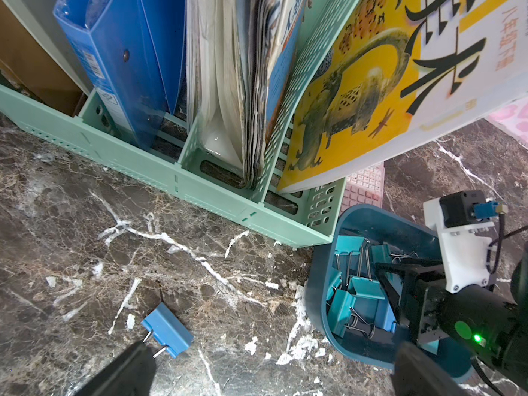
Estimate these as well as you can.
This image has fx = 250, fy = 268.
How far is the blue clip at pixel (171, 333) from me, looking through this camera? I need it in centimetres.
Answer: 25.6
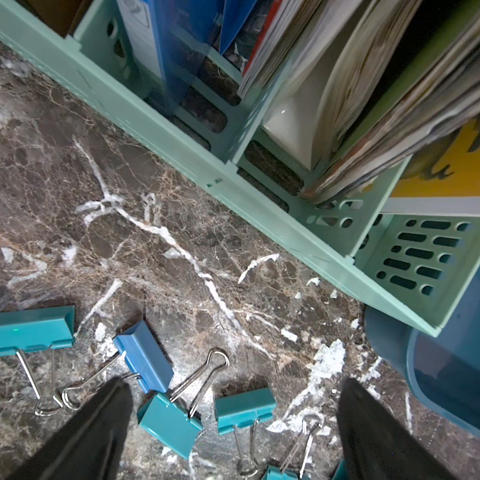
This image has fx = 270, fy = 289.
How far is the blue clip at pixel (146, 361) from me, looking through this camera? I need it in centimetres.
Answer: 20.0
